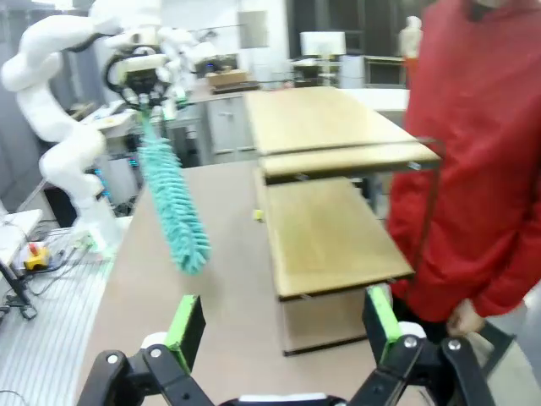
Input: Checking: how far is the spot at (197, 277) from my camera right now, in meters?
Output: 0.655 m
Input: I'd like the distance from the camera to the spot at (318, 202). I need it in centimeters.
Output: 57.8 cm
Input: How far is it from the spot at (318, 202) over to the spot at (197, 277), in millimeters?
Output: 314 mm
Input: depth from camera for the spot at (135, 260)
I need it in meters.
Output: 0.710 m
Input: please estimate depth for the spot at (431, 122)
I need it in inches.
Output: 21.2 in
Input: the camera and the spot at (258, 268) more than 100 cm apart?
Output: no
